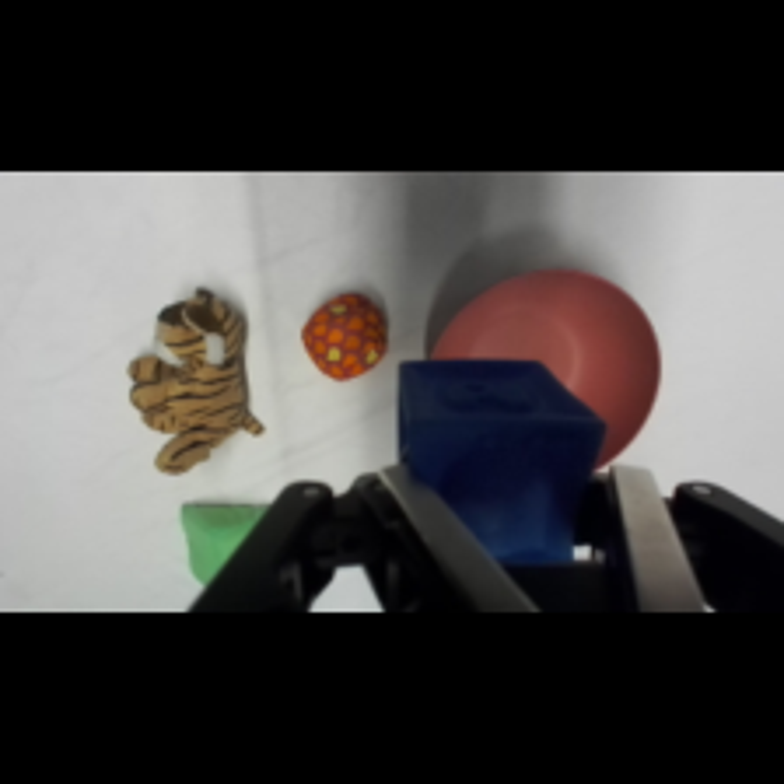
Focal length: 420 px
To grasp the red-orange patterned ball, the gripper must open about 2.5 in.
In this image, the depth of the pink bowl is roughly 13.9 in.
The red-orange patterned ball lies at roughly 12.5 in from the camera.
